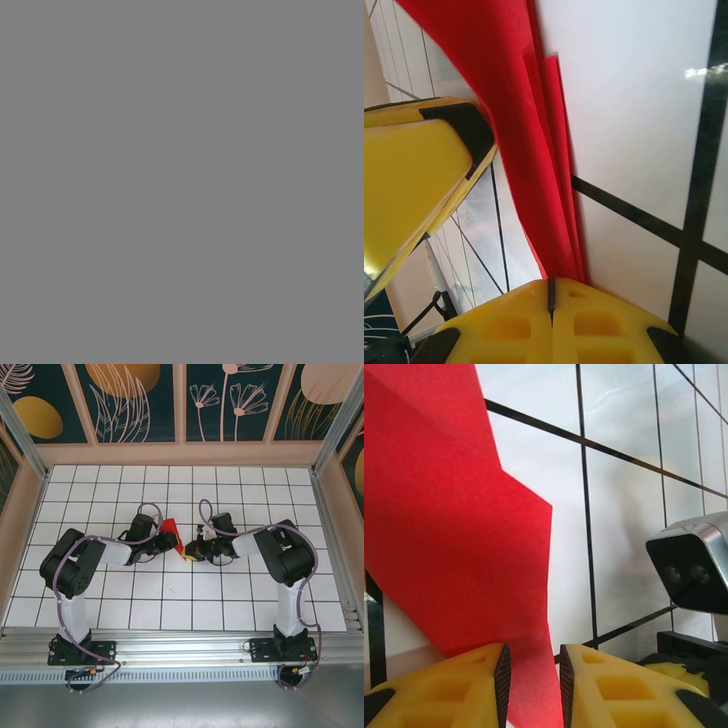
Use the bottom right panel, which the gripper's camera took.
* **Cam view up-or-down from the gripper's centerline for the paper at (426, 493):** Up.
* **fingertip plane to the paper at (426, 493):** 0.3 in.
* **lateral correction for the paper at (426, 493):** Left.
